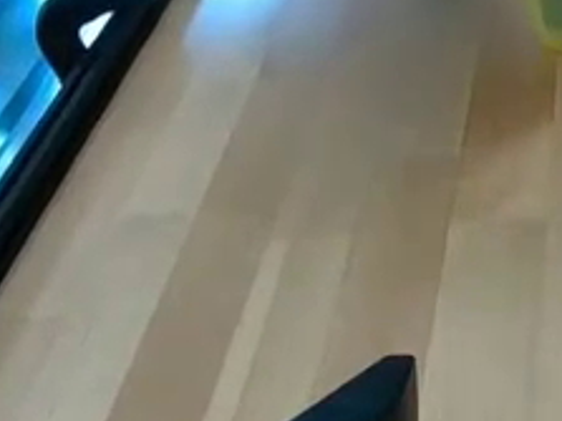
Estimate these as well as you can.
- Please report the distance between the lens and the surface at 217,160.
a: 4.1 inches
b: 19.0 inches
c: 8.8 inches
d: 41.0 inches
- b
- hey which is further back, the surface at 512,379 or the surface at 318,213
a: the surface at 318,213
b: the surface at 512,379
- a
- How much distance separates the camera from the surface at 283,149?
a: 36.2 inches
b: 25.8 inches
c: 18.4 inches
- c
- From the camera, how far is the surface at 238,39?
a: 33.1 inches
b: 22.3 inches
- b
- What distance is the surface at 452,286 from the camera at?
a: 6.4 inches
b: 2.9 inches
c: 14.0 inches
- c
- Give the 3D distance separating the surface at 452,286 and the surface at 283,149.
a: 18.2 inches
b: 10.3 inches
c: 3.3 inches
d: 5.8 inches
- d
